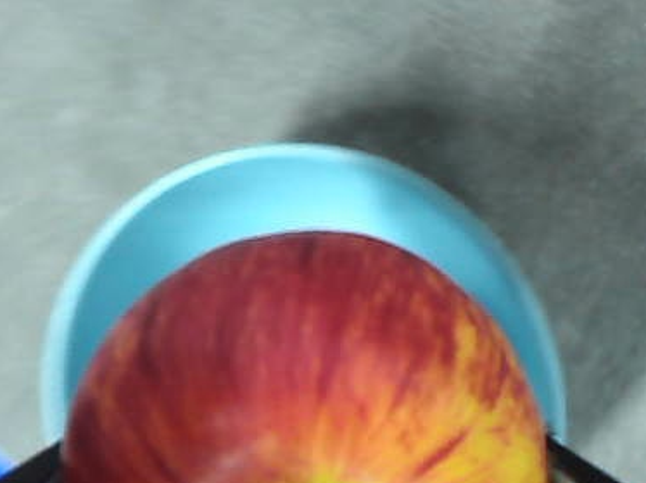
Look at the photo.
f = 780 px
Prompt: closest to cam between the bowl seen at x=263, y=173 and the apple seen at x=310, y=457? Answer in JSON.
Response: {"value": "apple"}

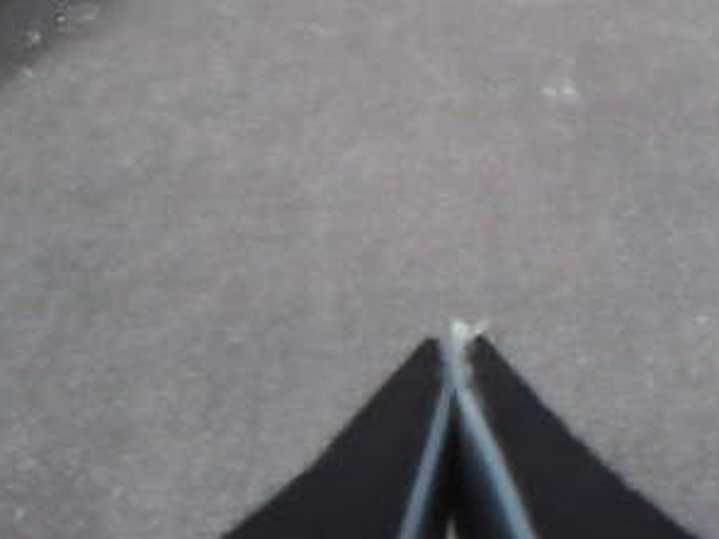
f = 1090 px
Prompt: closest to cam between the point at x=27, y=246 and the point at x=321, y=88? Answer in JSON.
Response: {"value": "point at x=27, y=246"}

